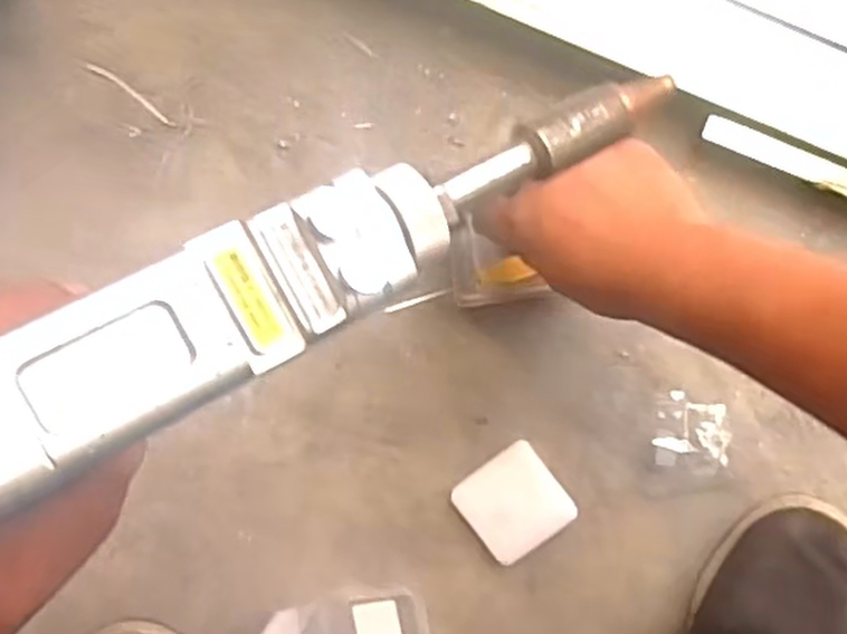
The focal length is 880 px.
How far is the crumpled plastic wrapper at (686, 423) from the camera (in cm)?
57.1
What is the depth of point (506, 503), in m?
0.562
